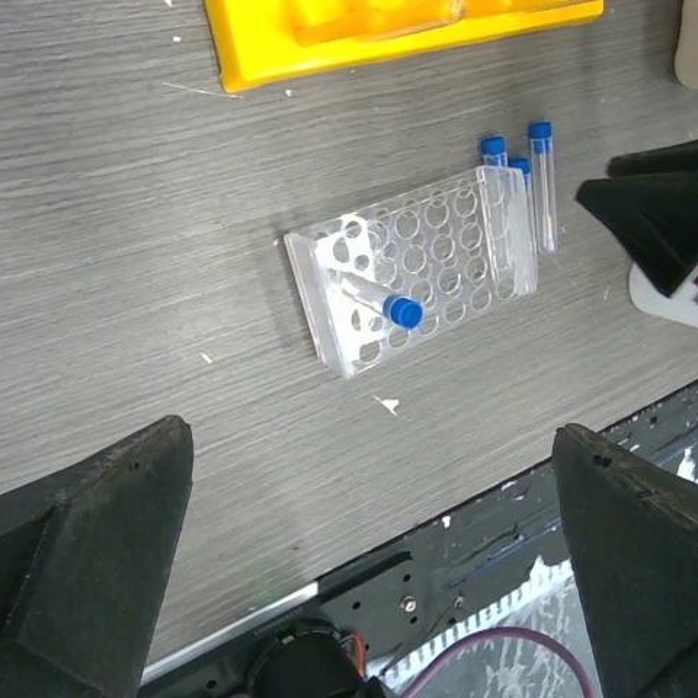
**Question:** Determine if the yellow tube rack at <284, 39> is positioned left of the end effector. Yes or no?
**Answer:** Yes.

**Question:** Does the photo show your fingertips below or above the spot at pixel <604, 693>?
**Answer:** Above.

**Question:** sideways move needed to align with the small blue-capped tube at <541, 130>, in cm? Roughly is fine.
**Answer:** right by 10

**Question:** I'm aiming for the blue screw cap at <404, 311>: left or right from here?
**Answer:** right

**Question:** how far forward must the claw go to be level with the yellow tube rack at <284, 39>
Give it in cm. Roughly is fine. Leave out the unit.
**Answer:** 21

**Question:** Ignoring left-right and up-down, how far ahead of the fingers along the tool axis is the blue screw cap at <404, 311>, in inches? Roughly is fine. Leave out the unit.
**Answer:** 4

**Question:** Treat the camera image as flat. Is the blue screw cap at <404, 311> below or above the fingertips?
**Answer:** Above.

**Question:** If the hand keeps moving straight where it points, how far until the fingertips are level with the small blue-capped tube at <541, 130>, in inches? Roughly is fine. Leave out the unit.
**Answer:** 10

